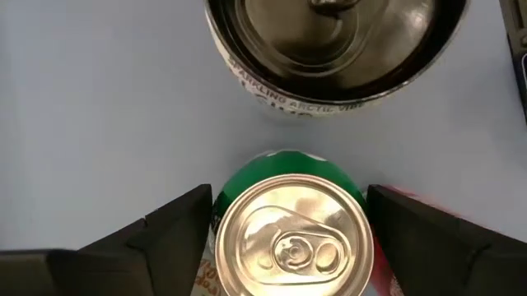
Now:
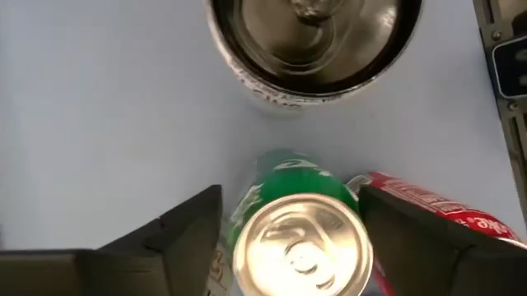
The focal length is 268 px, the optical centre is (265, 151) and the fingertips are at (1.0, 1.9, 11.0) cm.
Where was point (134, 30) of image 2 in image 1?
[132, 30]
